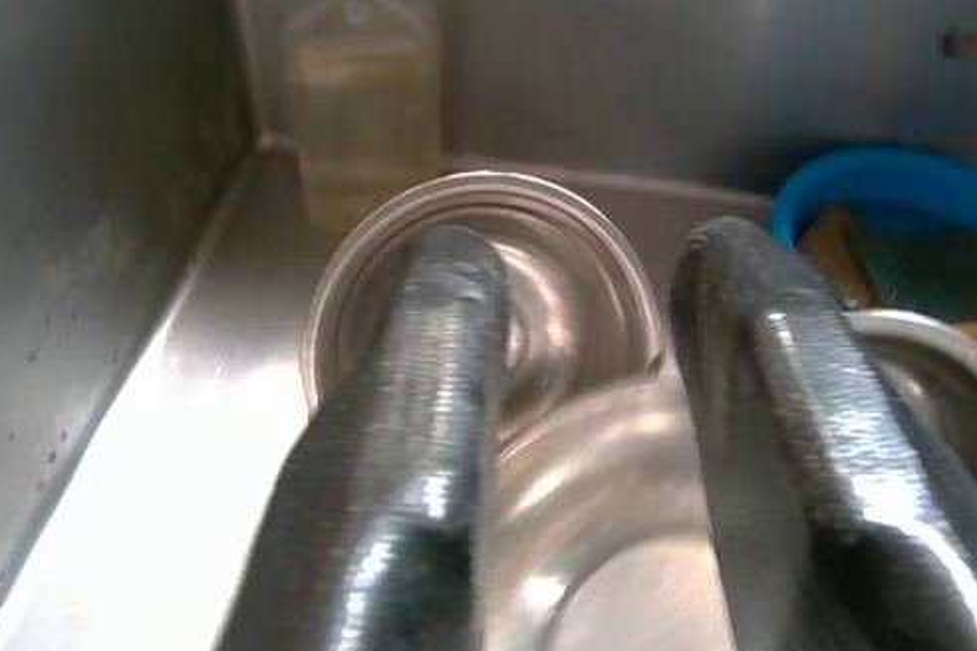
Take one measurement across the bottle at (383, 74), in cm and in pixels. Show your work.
Actual span ≈ 7.3 cm
Endpoints: (284, 74), (441, 74)
Span in pixels = 441 - 284 = 157 px
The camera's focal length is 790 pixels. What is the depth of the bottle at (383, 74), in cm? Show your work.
Depth = focal length * actual span / span in pixels = 790 * 7.3 / 157 = 36.7 cm
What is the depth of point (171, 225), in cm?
36.9
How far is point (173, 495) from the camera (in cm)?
31.8
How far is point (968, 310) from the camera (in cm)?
39.1
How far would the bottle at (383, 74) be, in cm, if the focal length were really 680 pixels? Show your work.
Depth = focal length * actual span / span in pixels = 680 * 7.3 / 157 = 31.6 cm
